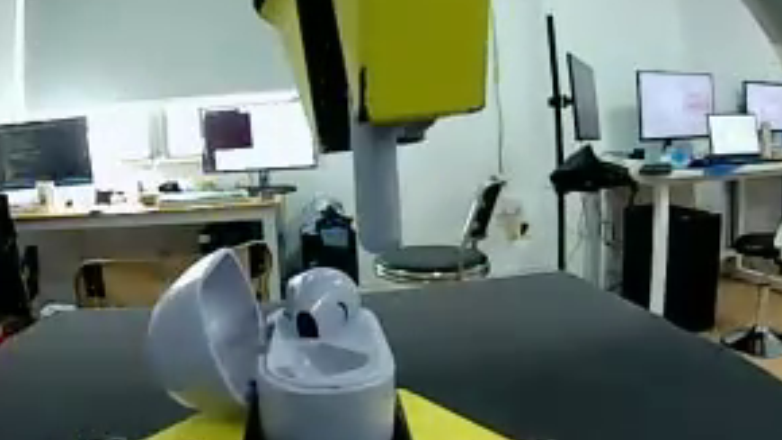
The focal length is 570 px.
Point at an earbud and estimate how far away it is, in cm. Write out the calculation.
Location: (319, 303)
Edges: (284, 303), (359, 303)
Apparent span = 359 − 284 = 75 px
True span ≈ 1.4 cm
Distance from the camera = focal length × true span / apparent span = 570 × 1.4 / 75 = 10.6 cm
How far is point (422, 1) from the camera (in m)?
0.07
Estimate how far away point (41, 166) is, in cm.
257.9
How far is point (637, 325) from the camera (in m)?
0.47
